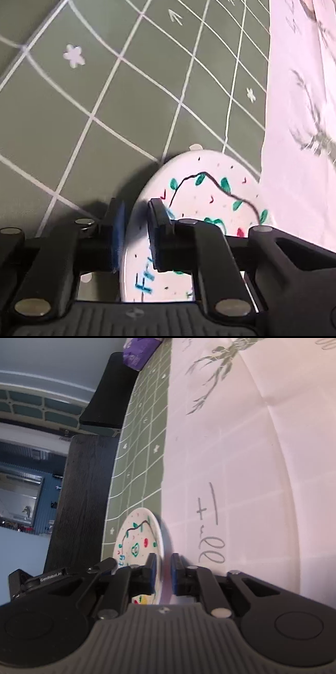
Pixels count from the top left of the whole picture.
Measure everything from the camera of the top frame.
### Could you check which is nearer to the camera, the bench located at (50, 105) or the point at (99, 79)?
bench located at (50, 105)

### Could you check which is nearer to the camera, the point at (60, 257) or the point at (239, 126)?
point at (60, 257)

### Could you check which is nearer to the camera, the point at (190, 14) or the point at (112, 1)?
point at (112, 1)

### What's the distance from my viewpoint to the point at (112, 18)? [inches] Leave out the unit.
7.8

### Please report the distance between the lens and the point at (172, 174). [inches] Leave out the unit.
7.5

